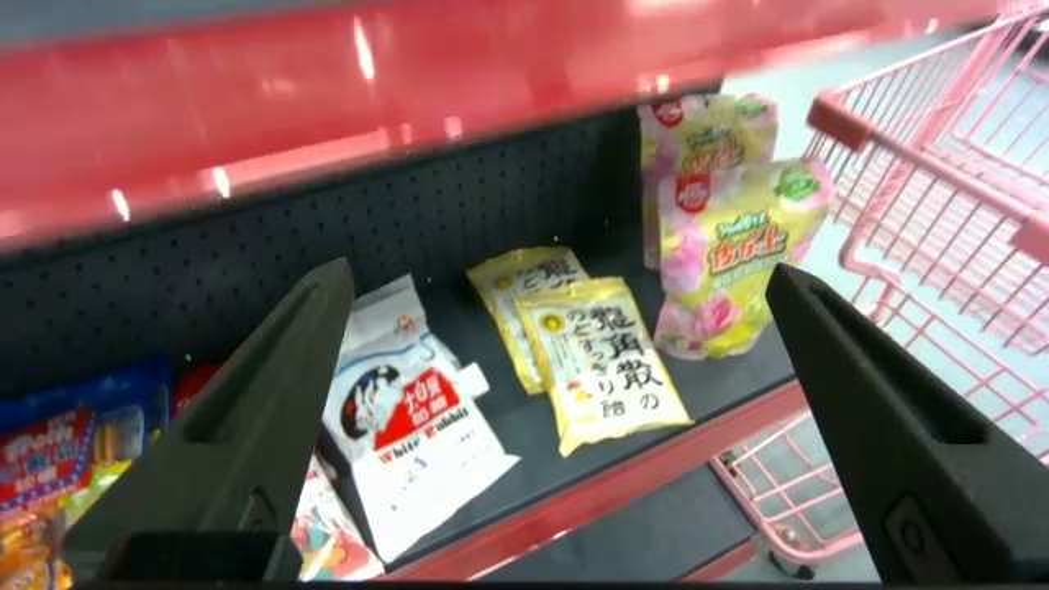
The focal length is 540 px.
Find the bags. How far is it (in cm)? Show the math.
Location: (599, 361)
Edges: (543, 378), (653, 344)
Apparent span = sqrt((653 - 543)^2 + (378 - 344)^2) = 115 px
Real span ≈ 12.3 cm
Distance = focal length * real span / apparent span = 540 * 12.3 / 115 = 57.8 cm
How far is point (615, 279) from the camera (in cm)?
62.1
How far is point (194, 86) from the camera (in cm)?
13.3
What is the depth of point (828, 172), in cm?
50.1
